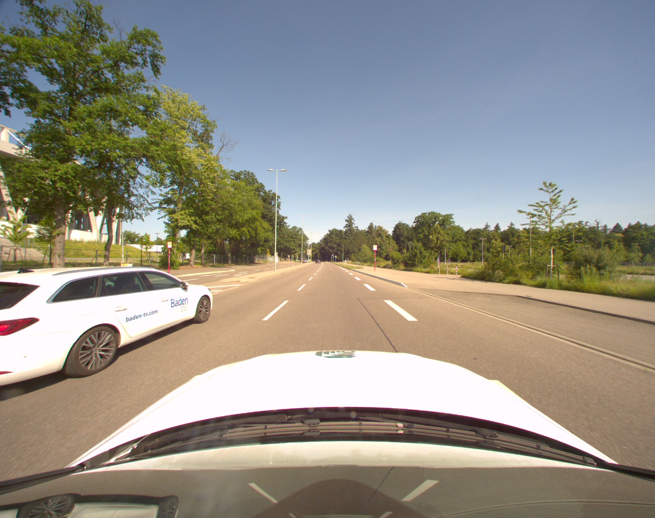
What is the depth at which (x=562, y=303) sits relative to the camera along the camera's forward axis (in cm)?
803

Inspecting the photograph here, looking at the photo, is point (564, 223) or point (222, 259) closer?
point (564, 223)

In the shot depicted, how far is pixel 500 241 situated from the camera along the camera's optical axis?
152 feet

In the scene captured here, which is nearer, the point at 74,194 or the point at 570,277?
the point at 570,277

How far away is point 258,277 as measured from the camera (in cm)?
1978

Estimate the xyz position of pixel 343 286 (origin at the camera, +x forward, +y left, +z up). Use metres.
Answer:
(13.95, -0.67, -1.62)

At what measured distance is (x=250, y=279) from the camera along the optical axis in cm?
1764

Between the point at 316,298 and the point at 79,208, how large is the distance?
25839 millimetres

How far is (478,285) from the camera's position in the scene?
1398cm

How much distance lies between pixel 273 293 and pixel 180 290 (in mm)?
6378

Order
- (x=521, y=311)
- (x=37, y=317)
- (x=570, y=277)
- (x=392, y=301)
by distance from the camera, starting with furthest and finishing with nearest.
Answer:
(x=570, y=277) > (x=392, y=301) > (x=521, y=311) > (x=37, y=317)

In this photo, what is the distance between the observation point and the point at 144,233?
47.4 meters

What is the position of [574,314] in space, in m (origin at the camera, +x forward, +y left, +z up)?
(6.78, -6.70, -1.54)

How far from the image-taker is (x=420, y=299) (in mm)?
9448

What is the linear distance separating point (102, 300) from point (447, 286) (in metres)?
13.6

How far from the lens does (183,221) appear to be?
29.0m

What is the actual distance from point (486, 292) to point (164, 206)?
34.2 m

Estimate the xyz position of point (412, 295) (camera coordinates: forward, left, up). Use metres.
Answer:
(10.22, -3.37, -1.57)

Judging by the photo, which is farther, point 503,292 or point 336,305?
point 503,292

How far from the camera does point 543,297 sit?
9212 millimetres

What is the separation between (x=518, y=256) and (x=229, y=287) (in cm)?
2054

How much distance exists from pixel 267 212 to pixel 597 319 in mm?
56213

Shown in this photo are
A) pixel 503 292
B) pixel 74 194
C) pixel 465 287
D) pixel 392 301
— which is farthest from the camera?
pixel 74 194
